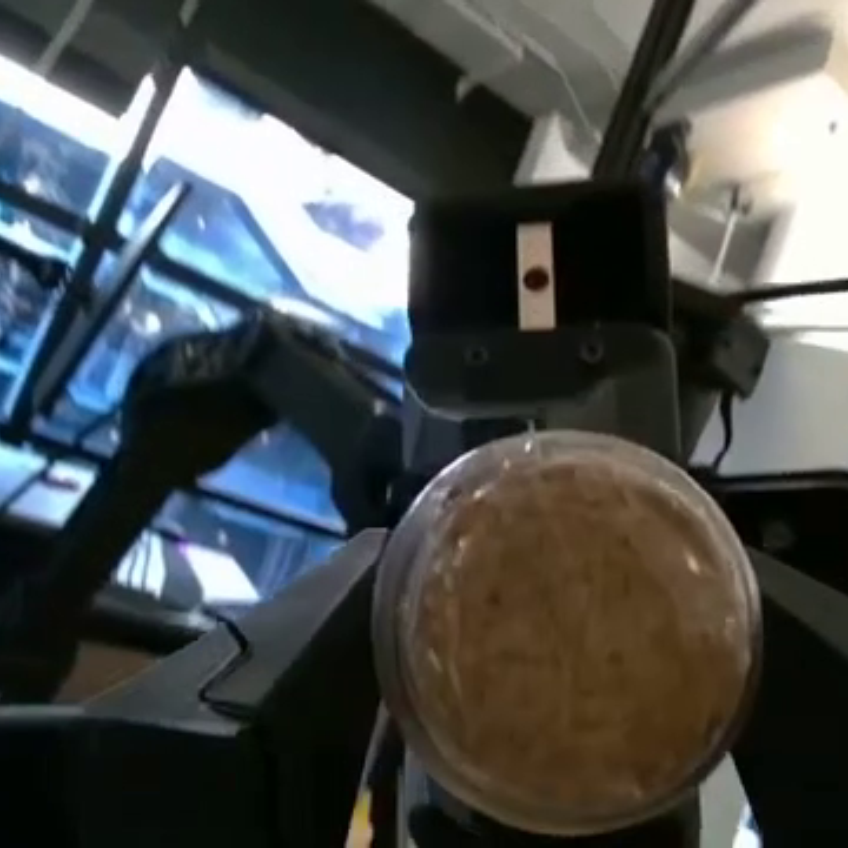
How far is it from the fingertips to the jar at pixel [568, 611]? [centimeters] Roughly 3.2cm.
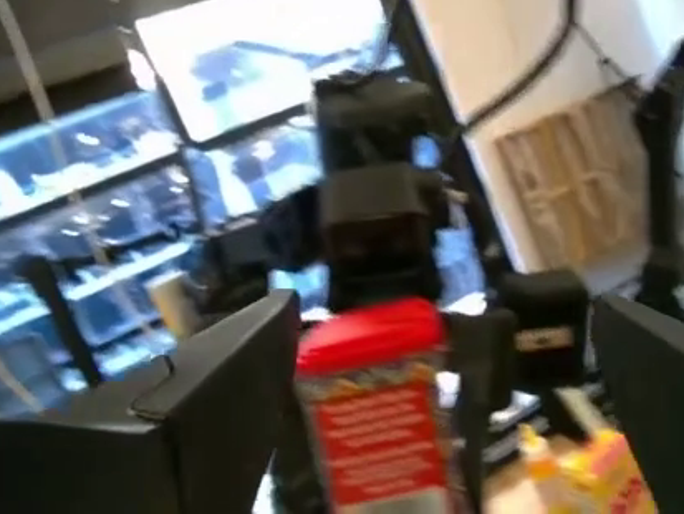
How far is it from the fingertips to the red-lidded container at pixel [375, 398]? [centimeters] Roughly 5.8cm.
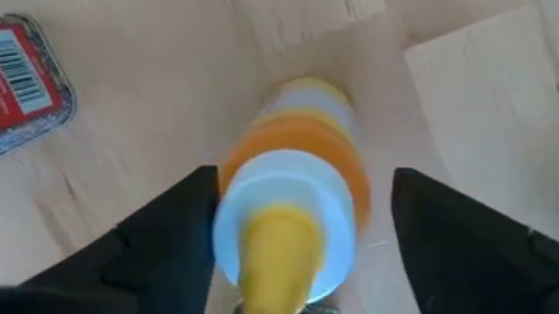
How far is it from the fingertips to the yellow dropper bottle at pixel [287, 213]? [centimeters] Roughly 2.6cm.
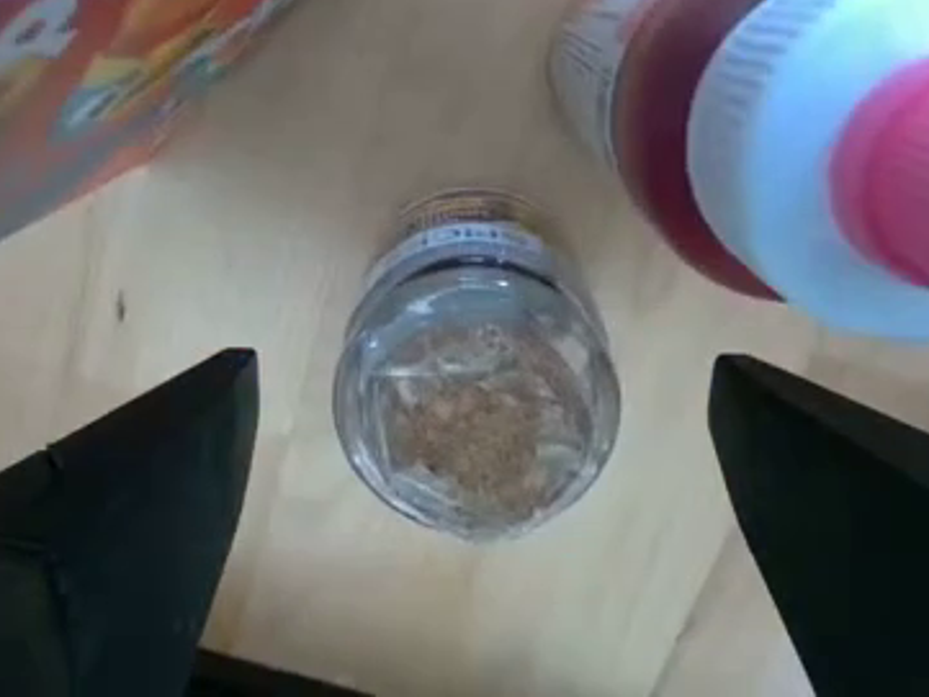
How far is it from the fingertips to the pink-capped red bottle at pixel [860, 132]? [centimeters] Roughly 6.4cm.
